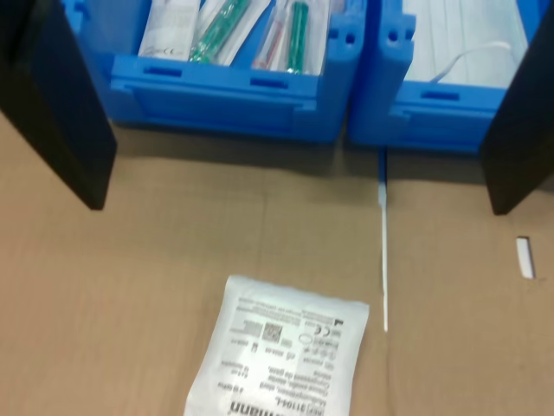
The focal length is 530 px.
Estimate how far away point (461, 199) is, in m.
0.334
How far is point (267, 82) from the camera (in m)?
0.301
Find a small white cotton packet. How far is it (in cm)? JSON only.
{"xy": [281, 359], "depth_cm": 25.1}
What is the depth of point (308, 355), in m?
0.252
